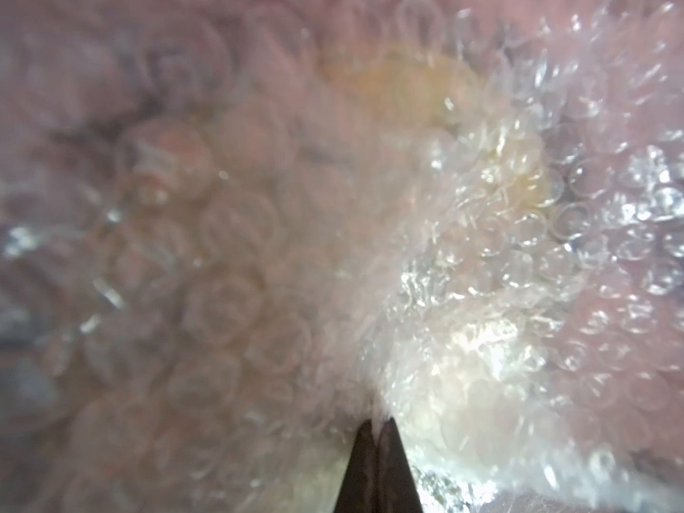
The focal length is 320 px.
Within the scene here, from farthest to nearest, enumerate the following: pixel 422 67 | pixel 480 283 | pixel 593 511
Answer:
pixel 593 511 > pixel 480 283 > pixel 422 67

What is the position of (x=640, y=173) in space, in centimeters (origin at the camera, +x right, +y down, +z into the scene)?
(9.4, -2.4, 8.9)

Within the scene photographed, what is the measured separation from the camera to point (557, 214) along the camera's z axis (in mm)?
92

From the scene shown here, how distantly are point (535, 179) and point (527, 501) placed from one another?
123 millimetres

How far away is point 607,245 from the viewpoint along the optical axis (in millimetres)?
94

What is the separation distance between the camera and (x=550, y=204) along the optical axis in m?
0.092

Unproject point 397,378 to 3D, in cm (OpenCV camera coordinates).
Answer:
(1.8, 3.5, 9.6)

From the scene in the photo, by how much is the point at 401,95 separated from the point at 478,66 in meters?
0.024

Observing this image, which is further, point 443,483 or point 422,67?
point 443,483

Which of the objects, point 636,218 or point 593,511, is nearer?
point 636,218

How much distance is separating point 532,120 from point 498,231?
31 millimetres

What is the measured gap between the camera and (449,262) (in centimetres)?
9.4

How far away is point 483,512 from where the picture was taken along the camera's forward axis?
0.121 m

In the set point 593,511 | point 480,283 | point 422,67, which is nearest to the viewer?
point 422,67

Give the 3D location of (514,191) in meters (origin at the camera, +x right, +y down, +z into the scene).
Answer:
(0.052, -0.019, 0.090)

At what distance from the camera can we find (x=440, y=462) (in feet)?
0.361

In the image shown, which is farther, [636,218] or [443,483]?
[443,483]

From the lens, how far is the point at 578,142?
0.089m

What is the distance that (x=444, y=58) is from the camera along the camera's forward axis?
7.8cm

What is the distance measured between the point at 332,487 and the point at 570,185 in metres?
0.109

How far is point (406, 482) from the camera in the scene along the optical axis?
0.225 ft

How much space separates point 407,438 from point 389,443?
0.076ft
